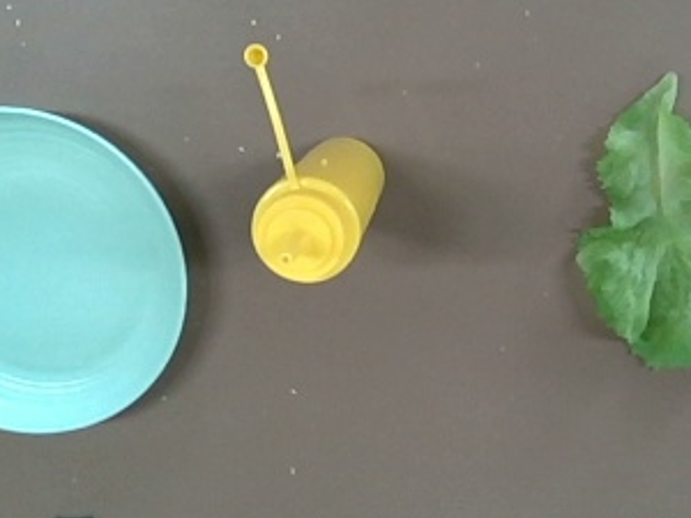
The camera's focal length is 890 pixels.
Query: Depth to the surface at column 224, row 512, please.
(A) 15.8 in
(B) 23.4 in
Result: B
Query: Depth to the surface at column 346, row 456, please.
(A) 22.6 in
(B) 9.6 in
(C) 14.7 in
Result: A
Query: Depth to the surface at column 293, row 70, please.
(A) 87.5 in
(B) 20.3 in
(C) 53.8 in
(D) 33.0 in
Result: B
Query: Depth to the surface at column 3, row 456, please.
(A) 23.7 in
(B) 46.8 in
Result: A
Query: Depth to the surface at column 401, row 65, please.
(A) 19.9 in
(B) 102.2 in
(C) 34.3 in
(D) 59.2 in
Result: A
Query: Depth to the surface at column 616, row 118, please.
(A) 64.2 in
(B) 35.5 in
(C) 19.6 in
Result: C
